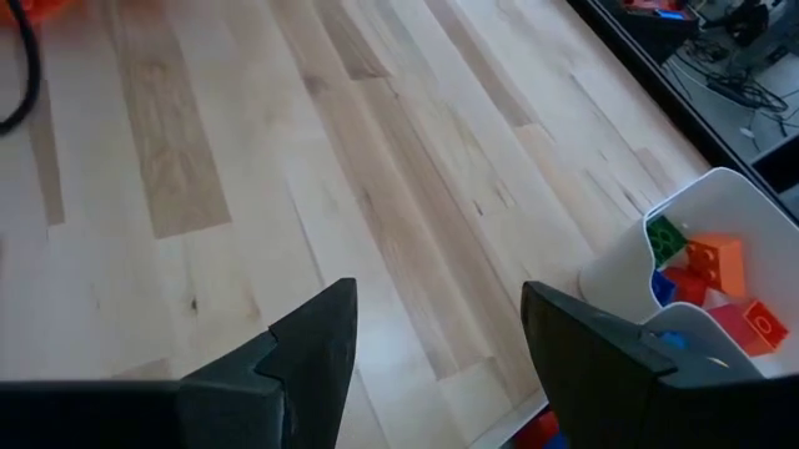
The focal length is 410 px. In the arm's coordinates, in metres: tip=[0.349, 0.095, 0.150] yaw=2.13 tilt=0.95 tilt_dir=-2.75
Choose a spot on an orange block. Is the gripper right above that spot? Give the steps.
Orange block: pixel (714, 250)
Going straight down, the gripper lands at: (362, 399)
Error right in the picture ≈ 0.262 m
Error up in the picture ≈ 0.112 m
Picture right, in the arm's axes = (cos(yaw), sin(yaw)) = (cos(2.13), sin(2.13)) = (-0.531, 0.848)
Picture up, in the arm's axes = (-sin(yaw), cos(yaw)) = (-0.848, -0.531)
Move = error right × picture right + error up × picture up = 0.262 × (-0.531, 0.848) + 0.112 × (-0.848, -0.531) = (-0.234, 0.163) m
Goal = tip + move = (0.349, 0.095) + (-0.234, 0.163) = (0.115, 0.258) m
Length of the move = √((-0.234)² + 0.163²) = 0.285 m
Lined up (within 0.02 m)? 0.285 ≥ 0.02, so no
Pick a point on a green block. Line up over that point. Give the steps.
Green block: pixel (667, 241)
Going straight down, the gripper lands at: (362, 399)
Error right in the picture ≈ 0.242 m
Error up in the picture ≈ 0.128 m
Picture right, in the arm's axes = (cos(yaw), sin(yaw)) = (cos(2.13), sin(2.13)) = (-0.531, 0.848)
Picture up, in the arm's axes = (-sin(yaw), cos(yaw)) = (-0.848, -0.531)
Move = error right × picture right + error up × picture up = 0.242 × (-0.531, 0.848) + 0.128 × (-0.848, -0.531) = (-0.237, 0.137) m
Goal = tip + move = (0.349, 0.095) + (-0.237, 0.137) = (0.112, 0.232) m
Length of the move = √((-0.237)² + 0.137²) = 0.274 m
Lined up before the move (within 0.02 m)? 0.274 ≥ 0.02, so no
